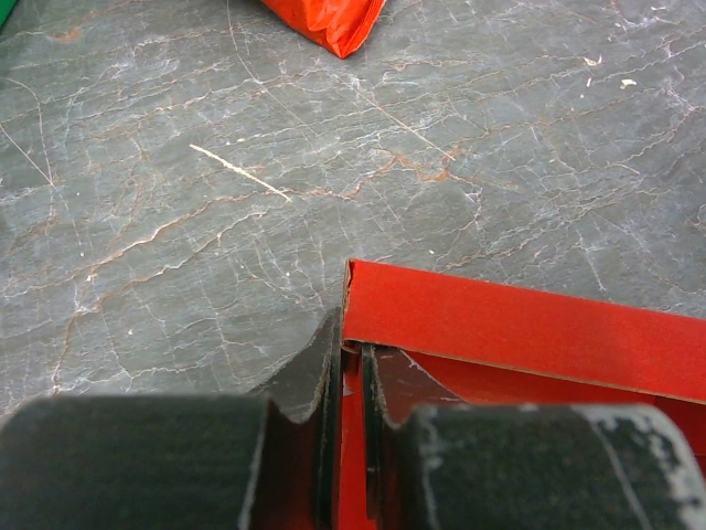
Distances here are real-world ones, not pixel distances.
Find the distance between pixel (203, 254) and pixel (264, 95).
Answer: Approximately 10.6 cm.
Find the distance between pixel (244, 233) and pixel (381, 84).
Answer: Approximately 12.2 cm.
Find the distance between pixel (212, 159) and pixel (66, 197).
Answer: Approximately 7.7 cm.
